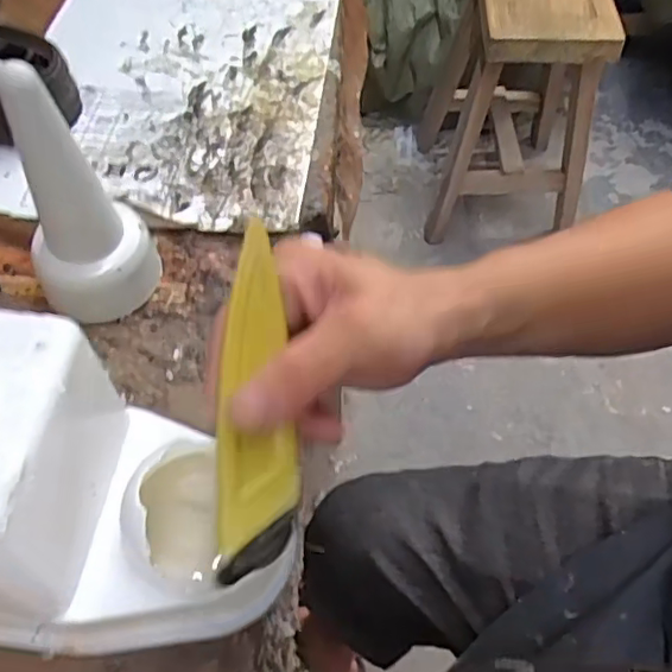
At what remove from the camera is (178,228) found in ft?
1.48

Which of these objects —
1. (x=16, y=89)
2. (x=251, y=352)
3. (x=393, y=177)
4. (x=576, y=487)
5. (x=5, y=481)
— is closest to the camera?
(x=5, y=481)

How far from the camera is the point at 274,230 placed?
444 millimetres

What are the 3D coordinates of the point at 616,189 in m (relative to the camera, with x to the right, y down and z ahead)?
(0.571, -0.298, 1.399)

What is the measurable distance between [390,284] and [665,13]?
1191mm

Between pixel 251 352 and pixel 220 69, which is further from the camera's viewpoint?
pixel 220 69

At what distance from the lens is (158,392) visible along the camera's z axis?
0.38 metres

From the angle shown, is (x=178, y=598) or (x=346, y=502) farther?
(x=346, y=502)

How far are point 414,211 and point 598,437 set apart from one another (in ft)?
1.93

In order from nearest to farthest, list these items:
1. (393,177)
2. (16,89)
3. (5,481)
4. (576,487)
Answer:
(5,481) → (16,89) → (576,487) → (393,177)

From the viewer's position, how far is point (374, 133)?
4.999 ft

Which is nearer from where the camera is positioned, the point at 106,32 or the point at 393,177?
the point at 106,32

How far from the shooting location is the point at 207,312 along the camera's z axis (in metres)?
0.42

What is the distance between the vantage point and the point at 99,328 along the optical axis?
1.343 ft

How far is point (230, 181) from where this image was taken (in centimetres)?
47.1

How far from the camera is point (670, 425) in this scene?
112.2 centimetres

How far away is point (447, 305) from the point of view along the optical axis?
0.29 metres

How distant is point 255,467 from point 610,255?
21.5 centimetres

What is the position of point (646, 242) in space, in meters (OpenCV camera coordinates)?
(0.164, -0.049, 0.363)

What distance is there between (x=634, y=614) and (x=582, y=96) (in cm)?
89.4

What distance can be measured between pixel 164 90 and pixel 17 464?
374 mm

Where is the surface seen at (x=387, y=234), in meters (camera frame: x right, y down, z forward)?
(0.104, -0.205, 1.391)

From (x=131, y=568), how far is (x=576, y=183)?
1.17 m
